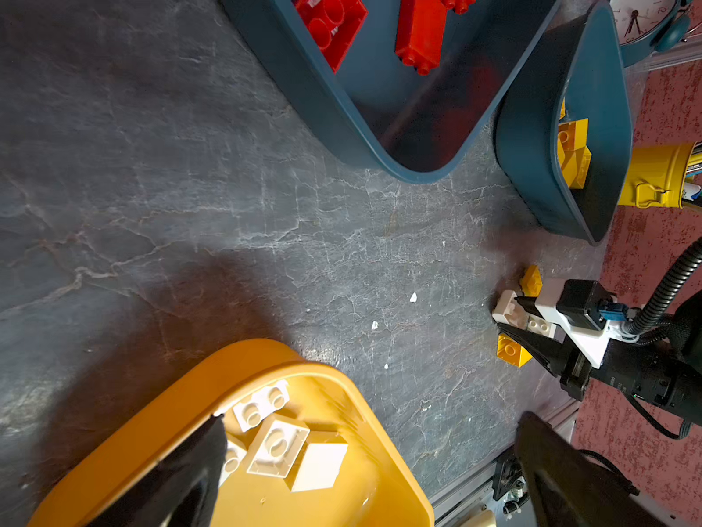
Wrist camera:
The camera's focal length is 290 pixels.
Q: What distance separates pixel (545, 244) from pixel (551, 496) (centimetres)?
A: 42.6cm
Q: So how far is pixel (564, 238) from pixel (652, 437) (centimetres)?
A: 50.3cm
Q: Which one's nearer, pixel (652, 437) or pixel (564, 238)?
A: pixel (564, 238)
